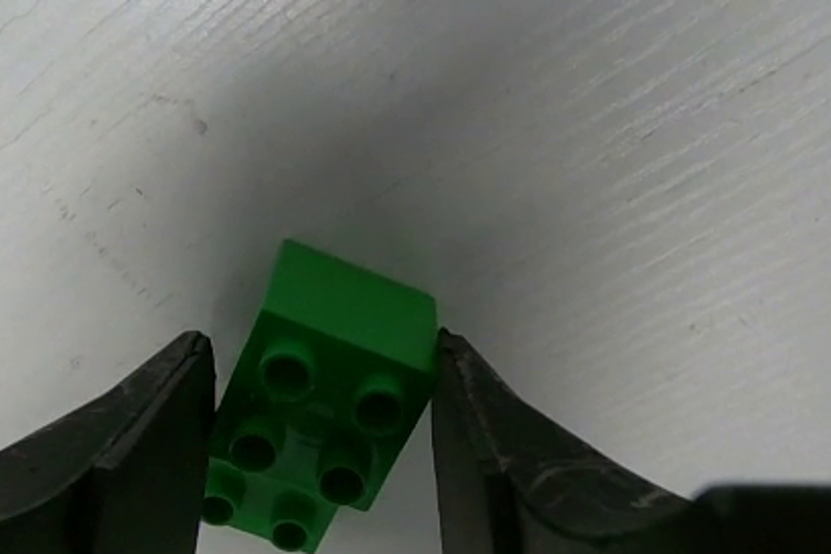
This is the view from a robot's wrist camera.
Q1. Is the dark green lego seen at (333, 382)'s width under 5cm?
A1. Yes.

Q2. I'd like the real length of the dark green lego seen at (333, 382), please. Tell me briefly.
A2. Roughly 5.7cm.

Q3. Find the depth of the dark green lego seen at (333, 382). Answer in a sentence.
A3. It's roughly 12.9cm from the lens.

